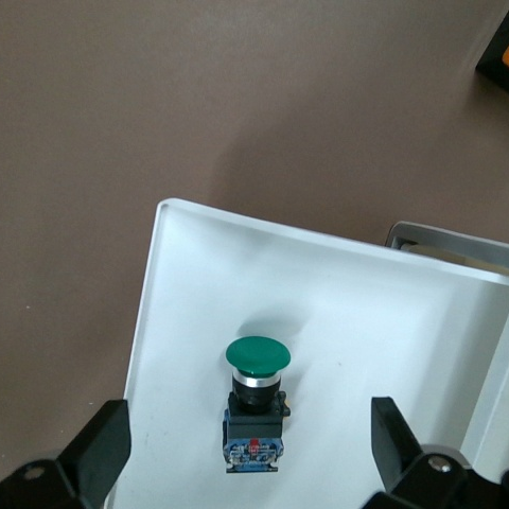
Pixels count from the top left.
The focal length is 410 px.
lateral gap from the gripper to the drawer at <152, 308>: 6.3 centimetres left
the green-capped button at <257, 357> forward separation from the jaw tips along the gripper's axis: 7.2 centimetres
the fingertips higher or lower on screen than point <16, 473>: higher
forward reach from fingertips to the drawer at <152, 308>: 8.5 centimetres
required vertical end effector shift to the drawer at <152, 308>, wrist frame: 1.9 centimetres up
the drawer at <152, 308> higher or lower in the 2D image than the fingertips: higher
